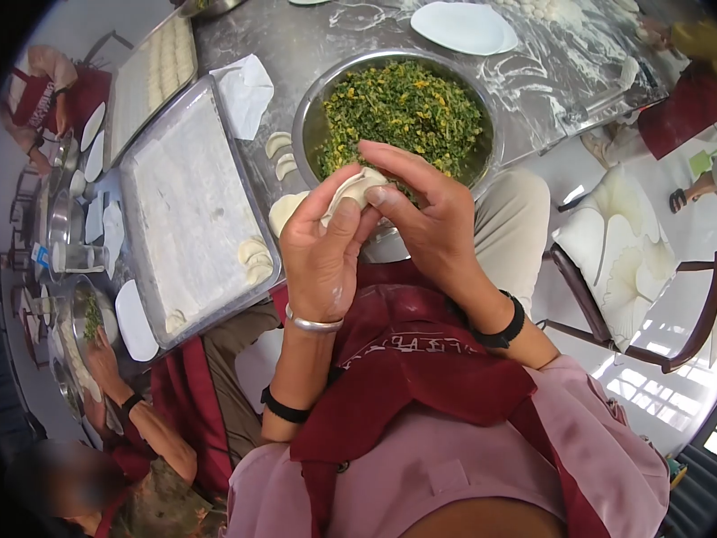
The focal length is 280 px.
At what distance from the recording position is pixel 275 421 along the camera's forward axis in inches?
10.45

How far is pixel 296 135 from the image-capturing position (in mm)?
347

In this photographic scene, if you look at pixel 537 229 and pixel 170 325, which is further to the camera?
pixel 170 325

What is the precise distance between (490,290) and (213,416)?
0.645 m

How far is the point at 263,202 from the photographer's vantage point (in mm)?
440

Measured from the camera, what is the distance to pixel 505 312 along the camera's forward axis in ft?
0.767

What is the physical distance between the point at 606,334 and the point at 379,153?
779 mm

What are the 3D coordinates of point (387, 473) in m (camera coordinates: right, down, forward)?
(0.017, 0.143, 0.154)

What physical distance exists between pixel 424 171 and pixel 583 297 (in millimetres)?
620

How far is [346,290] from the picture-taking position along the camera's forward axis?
254 mm

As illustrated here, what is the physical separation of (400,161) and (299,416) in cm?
26.7

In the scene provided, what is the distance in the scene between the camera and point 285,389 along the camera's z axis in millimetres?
261

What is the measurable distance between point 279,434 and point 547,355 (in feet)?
1.040

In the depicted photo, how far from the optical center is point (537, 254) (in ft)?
1.281

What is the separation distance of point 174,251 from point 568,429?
2.123 feet

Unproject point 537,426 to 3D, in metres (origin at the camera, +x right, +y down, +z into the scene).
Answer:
(0.139, 0.126, 0.158)

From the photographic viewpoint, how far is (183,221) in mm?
470

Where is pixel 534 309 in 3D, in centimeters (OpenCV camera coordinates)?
(69.7, 16.1, 93.2)

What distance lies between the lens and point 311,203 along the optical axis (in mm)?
230
